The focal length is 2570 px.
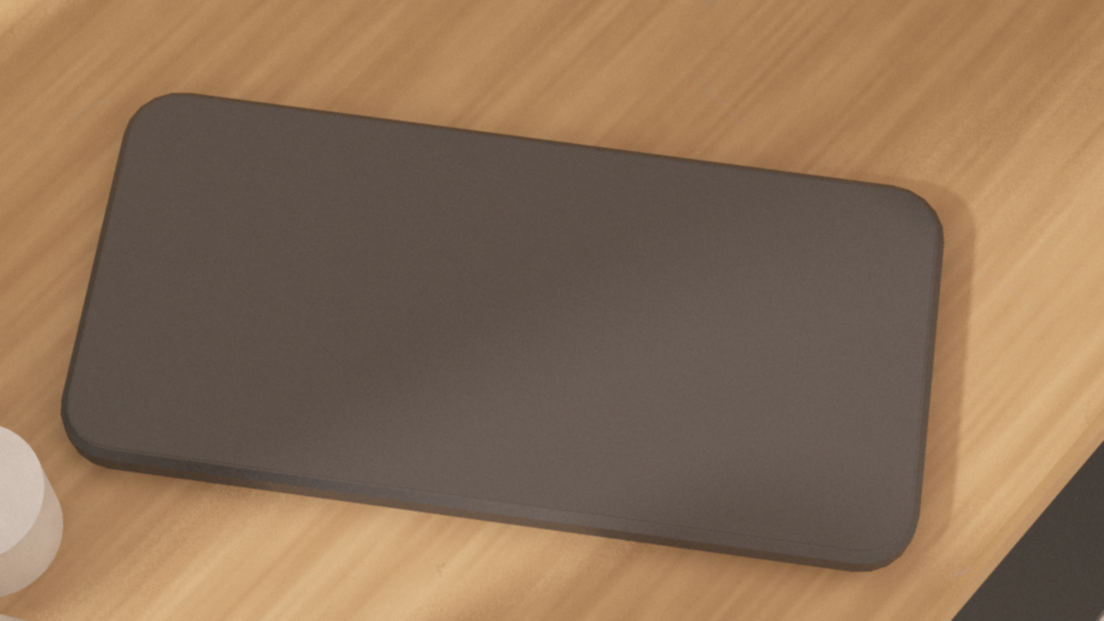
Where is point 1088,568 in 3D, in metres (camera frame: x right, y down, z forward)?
(0.198, 0.095, 0.951)

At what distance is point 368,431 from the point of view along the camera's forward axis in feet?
1.571

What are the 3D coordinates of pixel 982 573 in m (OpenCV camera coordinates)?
(0.082, 0.050, 0.489)

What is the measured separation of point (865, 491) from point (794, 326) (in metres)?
0.035

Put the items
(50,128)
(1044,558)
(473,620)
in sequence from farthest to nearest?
(1044,558) → (50,128) → (473,620)

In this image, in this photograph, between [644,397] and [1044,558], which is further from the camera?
[1044,558]

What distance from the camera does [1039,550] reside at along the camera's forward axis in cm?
97.1

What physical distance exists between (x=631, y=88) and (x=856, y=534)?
0.105m

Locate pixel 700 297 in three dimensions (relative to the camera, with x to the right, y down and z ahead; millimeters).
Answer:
(28, -3, 490)

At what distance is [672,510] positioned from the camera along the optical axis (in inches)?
18.63

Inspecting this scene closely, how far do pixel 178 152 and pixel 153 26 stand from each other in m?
0.035

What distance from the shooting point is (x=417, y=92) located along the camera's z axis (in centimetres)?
51.7

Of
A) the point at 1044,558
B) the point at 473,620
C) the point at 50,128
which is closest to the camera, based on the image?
the point at 473,620

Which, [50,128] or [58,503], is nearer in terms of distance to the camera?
[58,503]

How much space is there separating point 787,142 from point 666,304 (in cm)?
4.7

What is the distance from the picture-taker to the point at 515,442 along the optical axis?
18.83 inches

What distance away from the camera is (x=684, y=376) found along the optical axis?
484 mm

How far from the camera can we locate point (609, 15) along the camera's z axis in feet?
1.720

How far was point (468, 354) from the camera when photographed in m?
0.485

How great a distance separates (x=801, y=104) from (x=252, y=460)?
0.434ft

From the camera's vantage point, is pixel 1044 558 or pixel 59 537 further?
pixel 1044 558

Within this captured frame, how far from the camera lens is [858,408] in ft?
1.580

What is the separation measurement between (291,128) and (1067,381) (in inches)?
6.22
